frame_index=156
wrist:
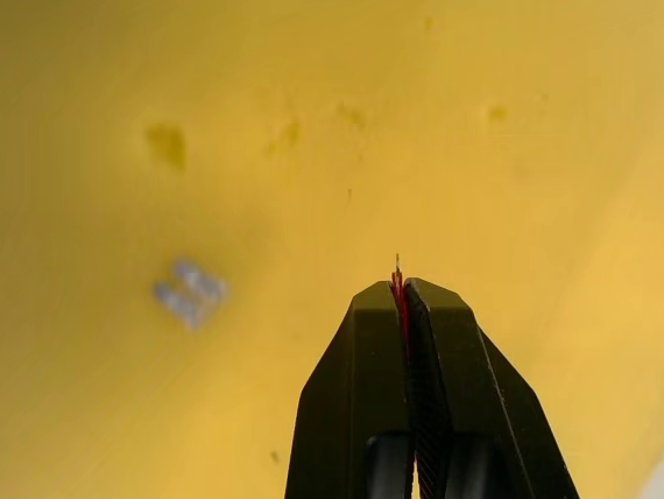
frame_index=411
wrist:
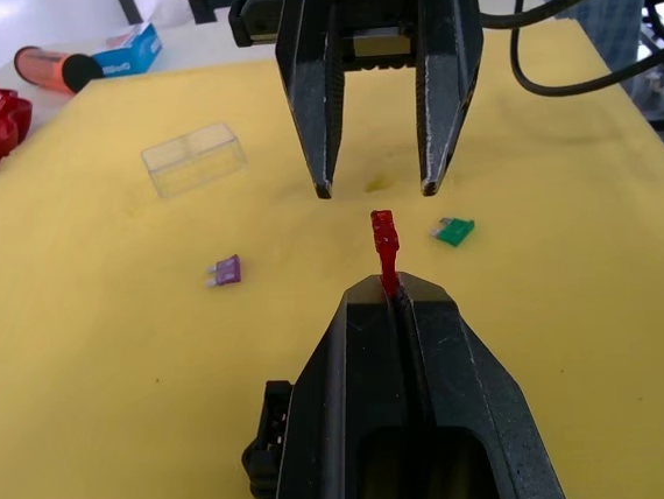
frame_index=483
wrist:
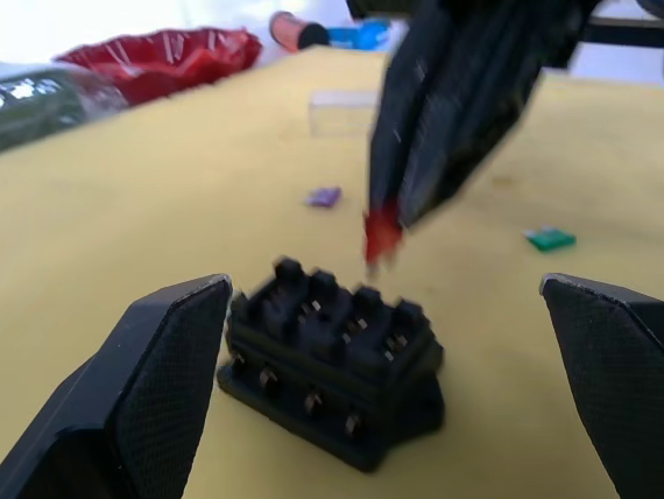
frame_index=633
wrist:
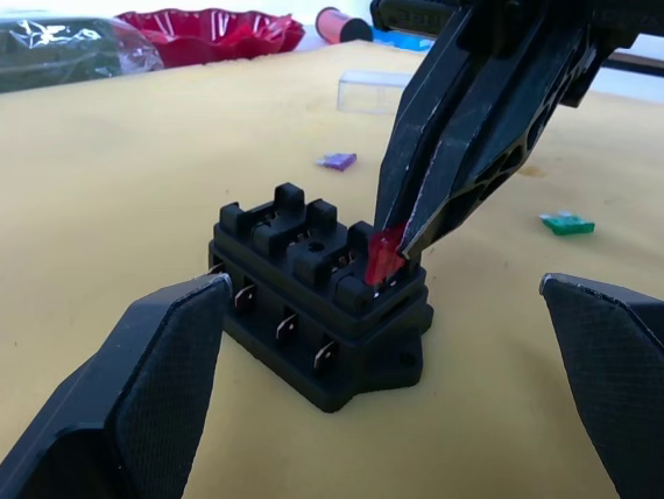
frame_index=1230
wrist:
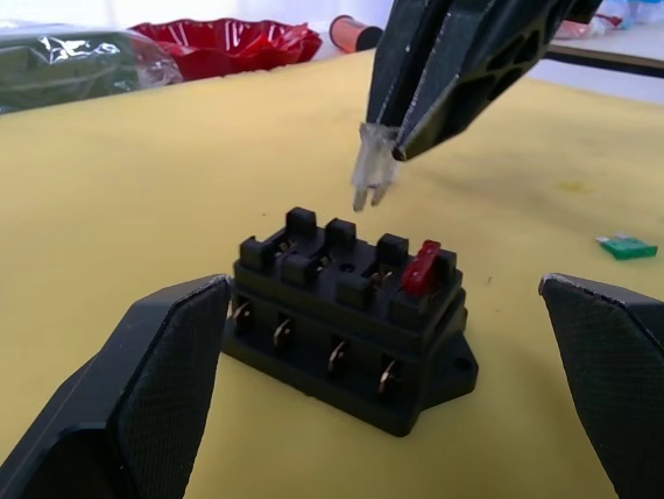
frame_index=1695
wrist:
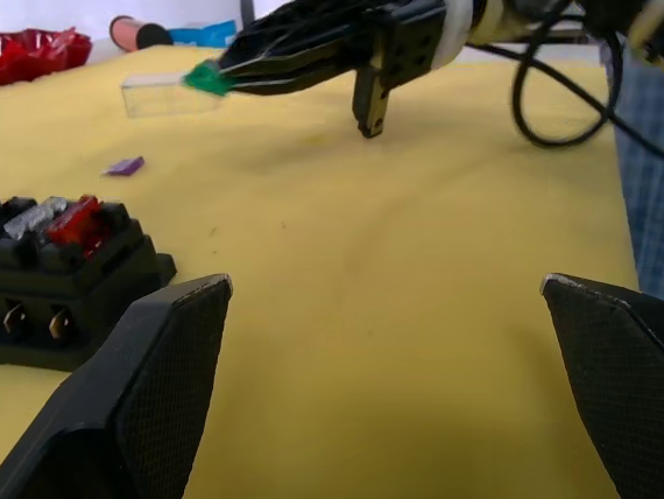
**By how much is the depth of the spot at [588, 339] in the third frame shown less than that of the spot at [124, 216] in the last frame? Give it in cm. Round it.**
6 centimetres

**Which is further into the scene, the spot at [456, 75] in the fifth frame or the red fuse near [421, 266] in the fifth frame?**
the red fuse near [421, 266] in the fifth frame

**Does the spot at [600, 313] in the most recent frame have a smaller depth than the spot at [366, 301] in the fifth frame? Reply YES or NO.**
YES

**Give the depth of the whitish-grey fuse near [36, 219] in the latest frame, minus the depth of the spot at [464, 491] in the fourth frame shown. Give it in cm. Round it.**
3 centimetres

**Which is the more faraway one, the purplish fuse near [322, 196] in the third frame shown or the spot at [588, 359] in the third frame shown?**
the purplish fuse near [322, 196] in the third frame shown

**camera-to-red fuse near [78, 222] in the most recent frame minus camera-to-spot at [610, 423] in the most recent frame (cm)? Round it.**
6 centimetres

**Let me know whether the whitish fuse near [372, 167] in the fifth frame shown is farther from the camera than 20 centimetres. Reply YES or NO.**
NO

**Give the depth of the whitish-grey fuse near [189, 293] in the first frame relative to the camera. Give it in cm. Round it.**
14 centimetres

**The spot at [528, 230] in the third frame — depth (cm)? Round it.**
24 centimetres

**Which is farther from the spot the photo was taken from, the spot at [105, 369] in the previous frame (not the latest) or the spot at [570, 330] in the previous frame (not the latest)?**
the spot at [570, 330] in the previous frame (not the latest)

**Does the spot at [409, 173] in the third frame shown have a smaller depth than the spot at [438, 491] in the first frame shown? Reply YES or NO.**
NO

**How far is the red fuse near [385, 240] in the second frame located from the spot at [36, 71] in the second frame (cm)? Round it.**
65 centimetres

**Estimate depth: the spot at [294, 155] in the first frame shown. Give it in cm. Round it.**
14 centimetres

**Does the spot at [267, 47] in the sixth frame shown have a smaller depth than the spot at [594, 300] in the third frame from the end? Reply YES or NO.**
NO

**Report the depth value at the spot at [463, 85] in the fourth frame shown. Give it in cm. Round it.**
11 centimetres

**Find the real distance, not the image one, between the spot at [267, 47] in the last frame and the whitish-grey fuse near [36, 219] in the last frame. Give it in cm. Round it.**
12 centimetres

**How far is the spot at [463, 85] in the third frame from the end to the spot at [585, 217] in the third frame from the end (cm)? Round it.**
14 centimetres

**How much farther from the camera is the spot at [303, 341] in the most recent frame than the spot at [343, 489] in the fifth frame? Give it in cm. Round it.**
3 centimetres

